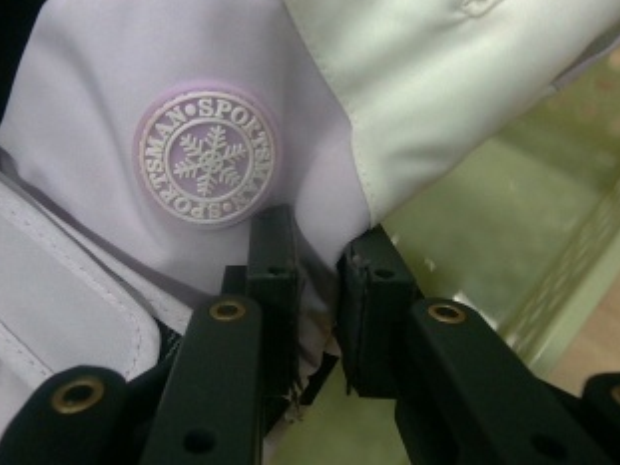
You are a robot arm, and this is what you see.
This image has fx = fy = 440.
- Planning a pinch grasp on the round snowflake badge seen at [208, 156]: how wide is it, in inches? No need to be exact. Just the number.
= 1
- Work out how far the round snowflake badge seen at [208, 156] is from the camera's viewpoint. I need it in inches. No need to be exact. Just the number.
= 3
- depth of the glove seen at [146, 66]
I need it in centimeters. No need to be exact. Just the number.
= 8
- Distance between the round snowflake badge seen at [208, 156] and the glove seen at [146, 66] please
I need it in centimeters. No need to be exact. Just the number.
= 2
